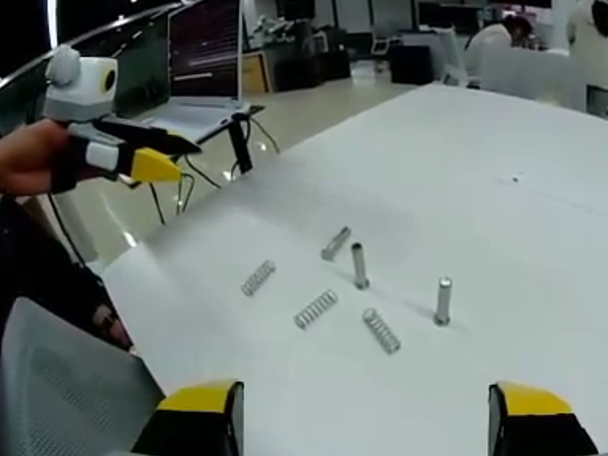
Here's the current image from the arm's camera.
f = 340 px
the point at (553,16) z-depth: 2.325 m
the point at (225,106) depth estimate: 0.603 m
the point at (562,91) z-depth: 0.913 m
the point at (388,60) z distance from camera: 4.210 m
the point at (577,34) minus the point at (585,162) depth: 0.906 m
measured distance the point at (388,60) to the point at (553,16): 2.368 m
camera depth of the point at (551,319): 0.269 m
true distance the point at (585,162) to the point at (562,91): 0.694 m
